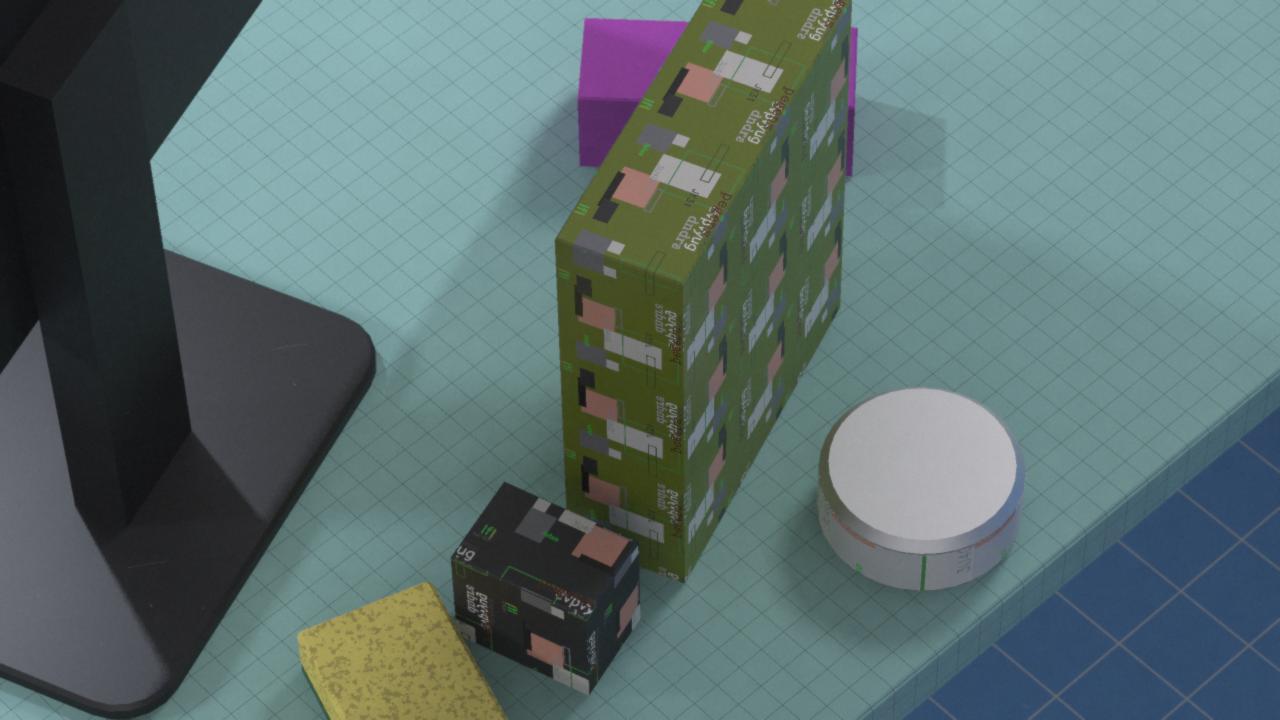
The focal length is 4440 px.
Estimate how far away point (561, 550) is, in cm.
177.2
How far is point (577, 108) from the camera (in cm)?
198.7
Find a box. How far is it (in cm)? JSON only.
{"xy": [703, 271], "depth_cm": 169.2}
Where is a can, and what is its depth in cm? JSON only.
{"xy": [920, 488], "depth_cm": 181.5}
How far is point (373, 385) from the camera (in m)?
1.894
